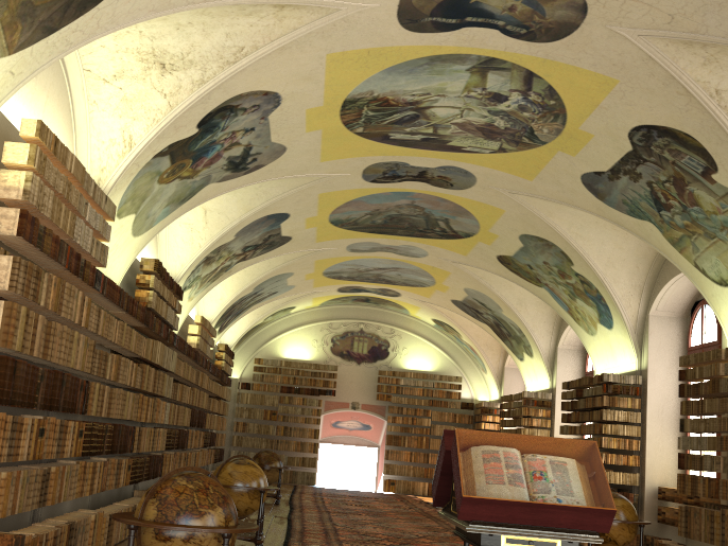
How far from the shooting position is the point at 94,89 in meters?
12.9

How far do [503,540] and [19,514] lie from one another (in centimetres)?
737

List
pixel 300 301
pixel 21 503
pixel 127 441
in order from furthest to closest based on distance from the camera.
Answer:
pixel 300 301 > pixel 127 441 > pixel 21 503

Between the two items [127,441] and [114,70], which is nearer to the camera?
[114,70]

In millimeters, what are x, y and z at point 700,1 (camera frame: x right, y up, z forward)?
(3923, 3168, 11096)

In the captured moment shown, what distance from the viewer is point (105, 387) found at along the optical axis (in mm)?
13974

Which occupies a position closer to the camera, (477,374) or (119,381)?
(119,381)

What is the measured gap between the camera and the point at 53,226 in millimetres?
10665

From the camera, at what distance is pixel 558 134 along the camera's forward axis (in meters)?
16.2

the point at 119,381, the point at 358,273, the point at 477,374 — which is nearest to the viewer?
the point at 119,381

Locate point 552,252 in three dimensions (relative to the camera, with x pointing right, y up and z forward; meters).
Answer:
(4.44, 0.48, 22.43)

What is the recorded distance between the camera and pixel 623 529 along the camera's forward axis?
1461 cm

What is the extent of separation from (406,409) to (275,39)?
2698 centimetres

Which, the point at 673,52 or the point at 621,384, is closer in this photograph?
the point at 673,52

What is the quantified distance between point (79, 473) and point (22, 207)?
4.56 meters

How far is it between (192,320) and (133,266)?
32.4 ft

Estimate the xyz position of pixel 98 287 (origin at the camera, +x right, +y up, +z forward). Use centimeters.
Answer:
(-367, -21, 1287)

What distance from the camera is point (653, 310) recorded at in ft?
71.1

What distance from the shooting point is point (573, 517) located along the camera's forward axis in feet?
25.4

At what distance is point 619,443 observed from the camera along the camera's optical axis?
2117 cm

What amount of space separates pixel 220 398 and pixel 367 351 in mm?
7727

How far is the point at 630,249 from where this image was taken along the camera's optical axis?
2096 cm

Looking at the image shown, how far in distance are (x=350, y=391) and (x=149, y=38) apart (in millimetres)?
27746
